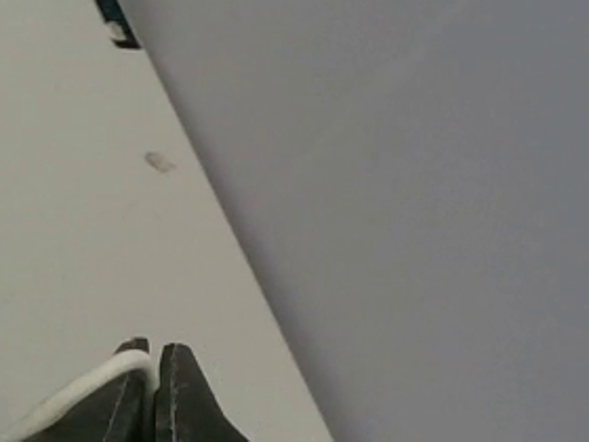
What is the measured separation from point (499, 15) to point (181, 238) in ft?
1.100

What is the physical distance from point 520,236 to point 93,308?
0.336 meters

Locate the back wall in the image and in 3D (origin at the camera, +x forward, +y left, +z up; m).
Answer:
(463,72), at (0.644, -0.124, 0.110)

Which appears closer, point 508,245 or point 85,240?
point 508,245

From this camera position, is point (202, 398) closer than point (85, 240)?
Yes

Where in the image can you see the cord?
(68,403)

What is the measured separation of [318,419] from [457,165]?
0.257 meters

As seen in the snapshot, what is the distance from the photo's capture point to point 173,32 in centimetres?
87.9

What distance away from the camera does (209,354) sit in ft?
2.324

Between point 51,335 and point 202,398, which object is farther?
point 51,335

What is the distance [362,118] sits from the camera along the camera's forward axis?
714 mm

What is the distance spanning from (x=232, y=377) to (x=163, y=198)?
19.0 centimetres

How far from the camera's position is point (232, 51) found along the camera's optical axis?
82.0cm

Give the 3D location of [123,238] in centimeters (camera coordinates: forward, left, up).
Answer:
(73.0, 15.5, -1.6)

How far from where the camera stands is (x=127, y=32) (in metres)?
0.907

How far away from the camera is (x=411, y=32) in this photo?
26.51 inches

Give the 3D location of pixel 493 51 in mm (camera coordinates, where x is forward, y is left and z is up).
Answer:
(624, -141, 121)

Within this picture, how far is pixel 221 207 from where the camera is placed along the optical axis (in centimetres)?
84.7

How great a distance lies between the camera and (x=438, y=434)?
0.674 meters
